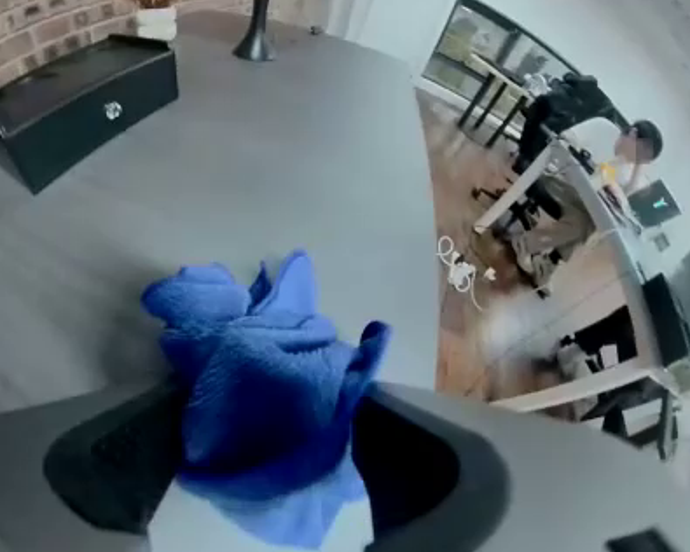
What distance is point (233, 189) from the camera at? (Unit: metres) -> 0.236 m.
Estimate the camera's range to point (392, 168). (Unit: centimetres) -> 35.4 cm.
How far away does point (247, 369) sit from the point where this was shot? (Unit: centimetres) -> 7.7 cm.
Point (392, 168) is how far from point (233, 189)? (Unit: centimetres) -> 22.1 cm.
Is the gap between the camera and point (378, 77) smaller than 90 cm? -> Yes.
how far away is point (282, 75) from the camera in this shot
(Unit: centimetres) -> 41.6 cm.
